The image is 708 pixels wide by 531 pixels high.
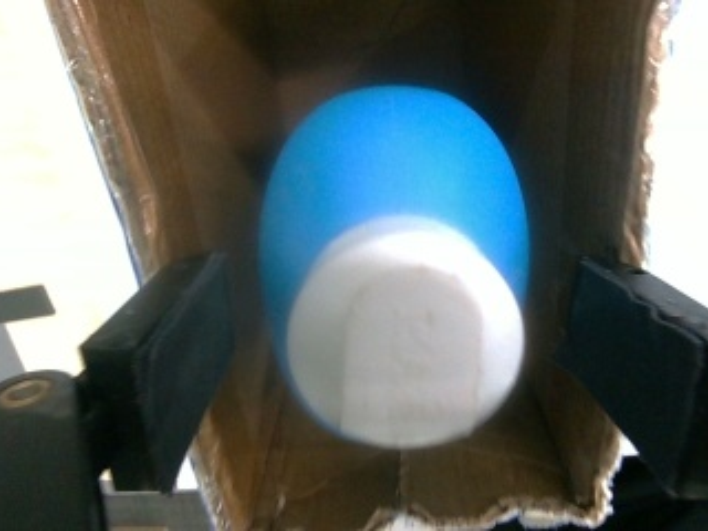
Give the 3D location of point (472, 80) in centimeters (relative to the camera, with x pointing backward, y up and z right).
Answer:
(-20.0, 7.7, 4.9)

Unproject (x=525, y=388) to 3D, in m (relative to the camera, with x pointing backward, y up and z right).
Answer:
(-0.147, -0.038, 0.052)

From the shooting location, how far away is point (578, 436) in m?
0.12

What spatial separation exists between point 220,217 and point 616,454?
105 mm

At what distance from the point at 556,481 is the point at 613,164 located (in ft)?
0.27

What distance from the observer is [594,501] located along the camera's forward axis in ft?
0.37

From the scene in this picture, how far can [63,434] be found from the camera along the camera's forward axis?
55 mm

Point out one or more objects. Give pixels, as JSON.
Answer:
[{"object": "blue bottle", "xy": [394, 240]}]

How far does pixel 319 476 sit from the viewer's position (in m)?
0.14

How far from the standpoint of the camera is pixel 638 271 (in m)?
0.08

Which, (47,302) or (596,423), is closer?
(596,423)

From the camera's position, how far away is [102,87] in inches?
3.26

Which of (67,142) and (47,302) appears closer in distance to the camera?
(67,142)

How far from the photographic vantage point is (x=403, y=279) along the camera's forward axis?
54mm

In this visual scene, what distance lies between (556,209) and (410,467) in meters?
0.08

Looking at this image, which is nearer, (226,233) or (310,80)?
(226,233)

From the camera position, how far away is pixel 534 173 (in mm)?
131

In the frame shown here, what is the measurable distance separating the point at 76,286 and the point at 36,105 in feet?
0.36
